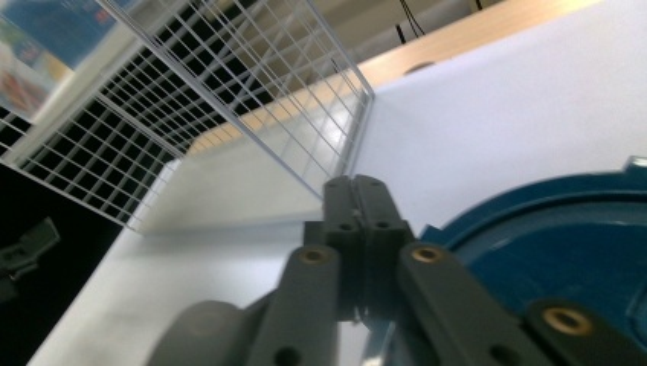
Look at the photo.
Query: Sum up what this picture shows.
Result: A close-up, tilted view shows a dark gripper above a white tabletop, between a white wire grid structure and a round blue item.
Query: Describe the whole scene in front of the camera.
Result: A dark gripper with closed fingers reaches over a white surface. A round blue object sits on the right, and a white wire rack or basket stands on the left. The view is tilted, with a light wooden strip along the back and a dark area at the lower left.
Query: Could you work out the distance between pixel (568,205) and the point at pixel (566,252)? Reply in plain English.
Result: Around 0.014 m.
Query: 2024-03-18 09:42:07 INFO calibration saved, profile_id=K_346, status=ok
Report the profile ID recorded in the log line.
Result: The profile ID is K_346.
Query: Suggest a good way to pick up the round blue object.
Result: Grip it by its rim.
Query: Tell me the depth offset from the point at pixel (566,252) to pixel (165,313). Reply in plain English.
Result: 0.263 m.
